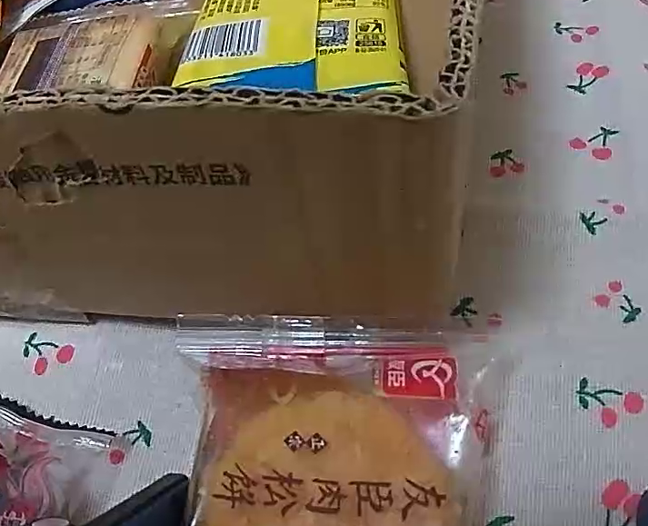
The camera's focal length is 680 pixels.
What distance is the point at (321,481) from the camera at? 11.8 cm
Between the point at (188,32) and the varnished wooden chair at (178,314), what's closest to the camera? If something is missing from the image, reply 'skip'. skip
